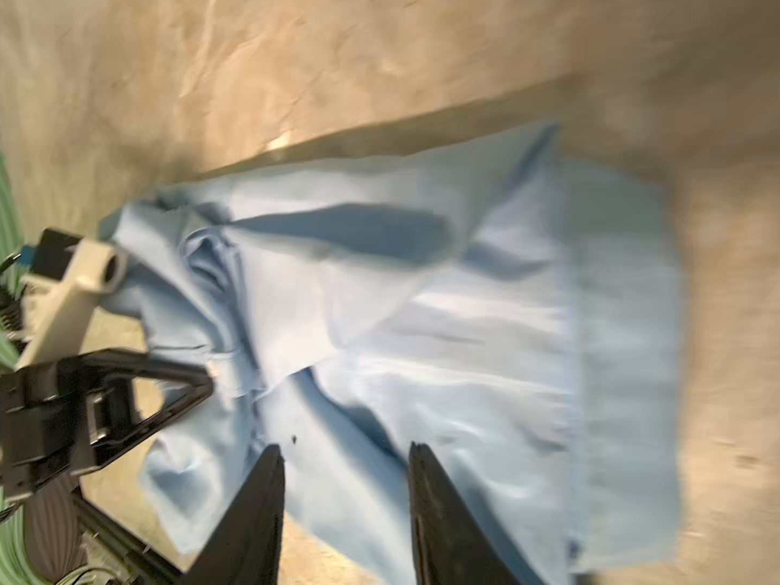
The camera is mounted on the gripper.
Which side of the fingers is the shirt at <457, 330> on, and how far over? (Unit: inches) Tell me briefly.
Probably 2.1 in to the right.
How far past the fingertips, in the pointing direction, is the shirt at <457, 330>? (Unit: inches) Tell me briefly.
Still 2.8 in.
